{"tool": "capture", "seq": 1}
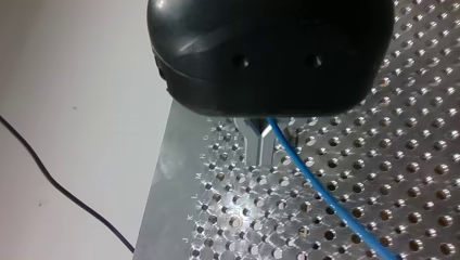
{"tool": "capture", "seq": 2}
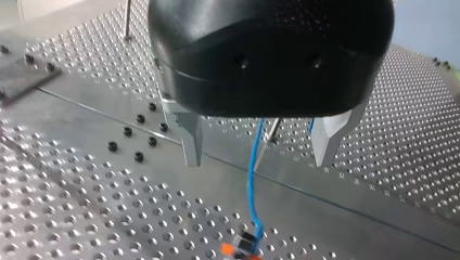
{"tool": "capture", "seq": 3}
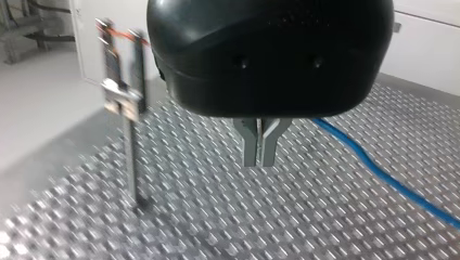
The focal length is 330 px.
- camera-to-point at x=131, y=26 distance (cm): 146.5
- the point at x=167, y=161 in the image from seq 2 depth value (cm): 36.0
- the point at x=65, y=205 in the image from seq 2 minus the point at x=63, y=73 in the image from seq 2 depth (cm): -14.6
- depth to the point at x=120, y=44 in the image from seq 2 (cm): 53.4
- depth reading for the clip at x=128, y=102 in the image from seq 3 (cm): 23.9
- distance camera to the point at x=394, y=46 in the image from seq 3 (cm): 103.8
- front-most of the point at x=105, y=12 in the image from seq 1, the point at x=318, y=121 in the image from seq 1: point at x=318, y=121 in the image from seq 1
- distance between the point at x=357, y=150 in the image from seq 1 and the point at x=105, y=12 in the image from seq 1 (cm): 158.2
